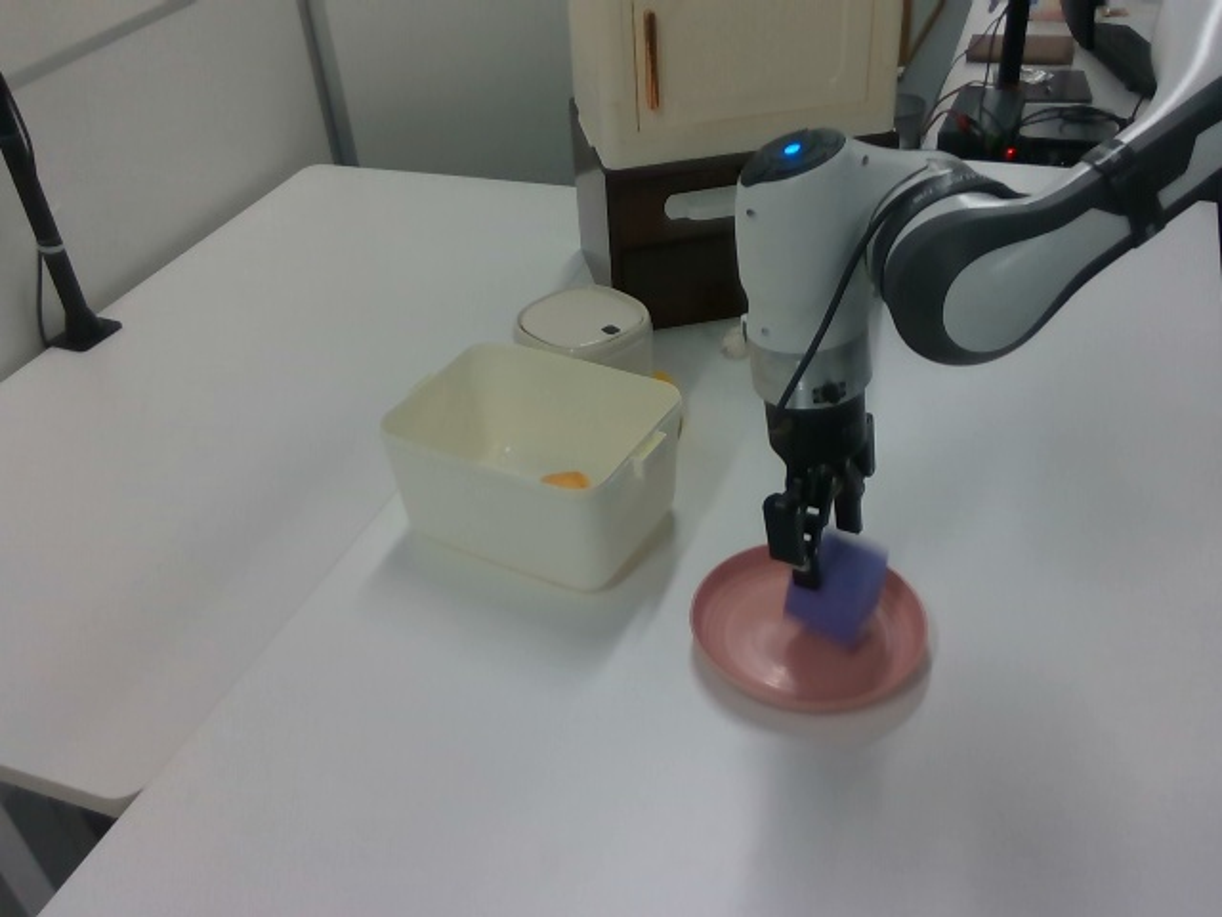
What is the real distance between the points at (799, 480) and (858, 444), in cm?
5.1
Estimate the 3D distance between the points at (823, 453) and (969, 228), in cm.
22.0
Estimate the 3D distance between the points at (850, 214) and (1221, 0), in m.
0.248
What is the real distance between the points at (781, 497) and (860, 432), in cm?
7.5
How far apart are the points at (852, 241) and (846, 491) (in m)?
0.258
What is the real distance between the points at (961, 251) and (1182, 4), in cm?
21.9
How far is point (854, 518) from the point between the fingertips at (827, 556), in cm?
4.0
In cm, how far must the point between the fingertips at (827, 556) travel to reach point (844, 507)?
4.4
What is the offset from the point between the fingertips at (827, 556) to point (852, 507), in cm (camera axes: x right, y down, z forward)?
2.1, -4.1, 0.2
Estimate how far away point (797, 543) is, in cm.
87.3
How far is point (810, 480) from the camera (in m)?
0.871
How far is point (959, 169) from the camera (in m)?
0.764
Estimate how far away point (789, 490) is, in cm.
87.2
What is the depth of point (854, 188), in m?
0.753
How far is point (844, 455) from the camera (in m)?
0.858
